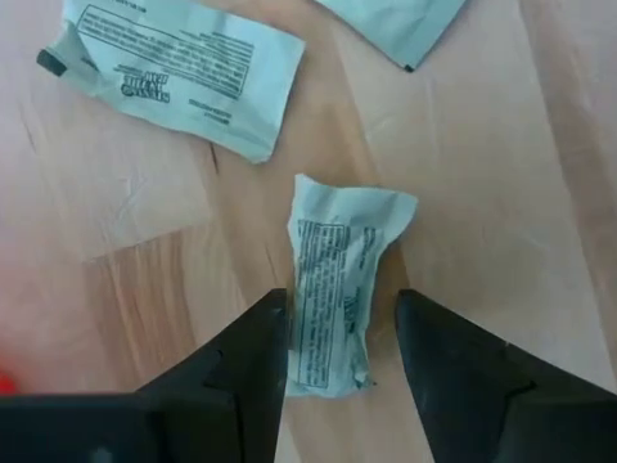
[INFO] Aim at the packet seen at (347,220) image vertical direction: up
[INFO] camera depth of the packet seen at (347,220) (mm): 105
